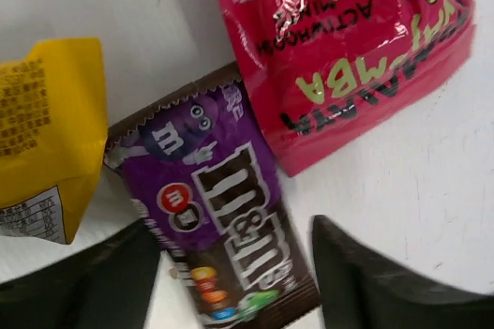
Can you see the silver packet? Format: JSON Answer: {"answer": false}
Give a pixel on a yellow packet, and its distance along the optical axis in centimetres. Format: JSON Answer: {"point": [20, 141], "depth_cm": 9.0}
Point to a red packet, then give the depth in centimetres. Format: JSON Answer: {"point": [348, 45], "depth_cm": 10.5}
